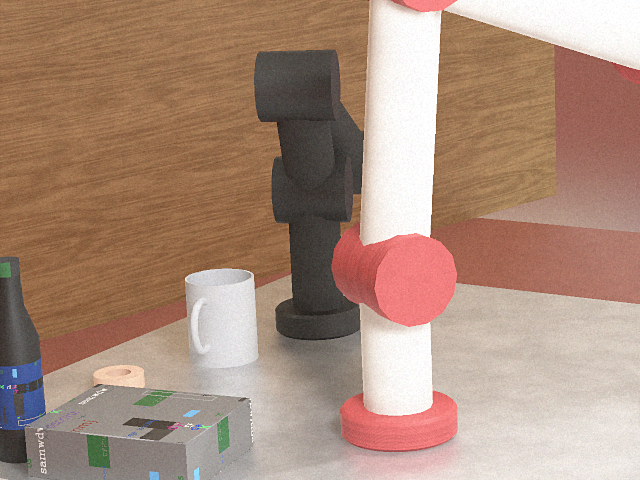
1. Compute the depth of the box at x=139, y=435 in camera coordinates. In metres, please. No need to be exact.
2.0 meters
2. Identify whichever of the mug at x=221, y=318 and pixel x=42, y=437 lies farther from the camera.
the mug at x=221, y=318
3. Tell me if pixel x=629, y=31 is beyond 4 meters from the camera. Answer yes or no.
no
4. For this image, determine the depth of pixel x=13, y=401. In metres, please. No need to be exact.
2.0 meters
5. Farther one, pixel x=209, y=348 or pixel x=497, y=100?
pixel x=497, y=100
